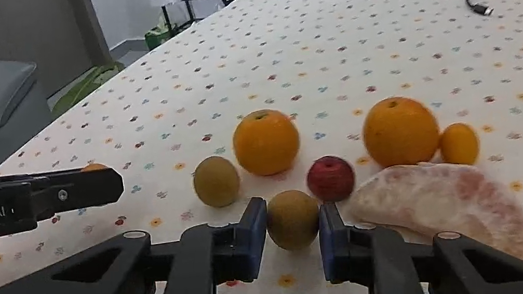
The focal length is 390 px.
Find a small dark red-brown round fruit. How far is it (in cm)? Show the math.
Location: (332, 174)
Edges: (306, 178), (354, 178)
Span in the image = 354 - 306 = 48 px
Physical span ≈ 2.5 cm
Depth = focal length · physical span / span in the image = 390 · 2.5 / 48 = 20.3 cm
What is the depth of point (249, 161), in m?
0.220
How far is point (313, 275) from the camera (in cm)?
16.6
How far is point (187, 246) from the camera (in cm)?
8.4
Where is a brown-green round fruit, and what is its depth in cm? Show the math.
Location: (216, 181)
Edges: (216, 156), (216, 207)
Span in the image = 207 - 156 = 51 px
Physical span ≈ 2.8 cm
Depth = focal length · physical span / span in the image = 390 · 2.8 / 51 = 21.4 cm
